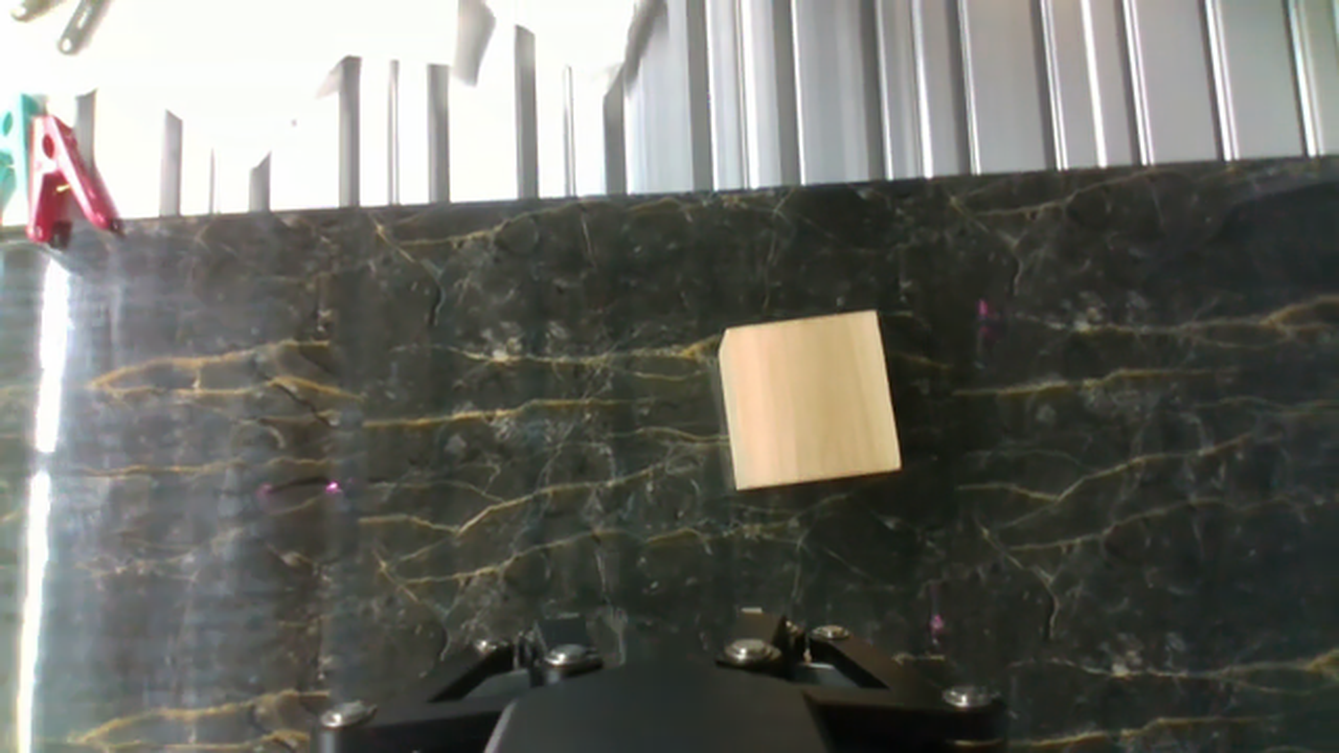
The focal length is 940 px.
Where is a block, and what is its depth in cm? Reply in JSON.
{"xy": [810, 425], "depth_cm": 35.6}
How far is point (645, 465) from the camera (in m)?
0.408
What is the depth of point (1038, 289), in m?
0.420
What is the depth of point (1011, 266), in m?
0.422
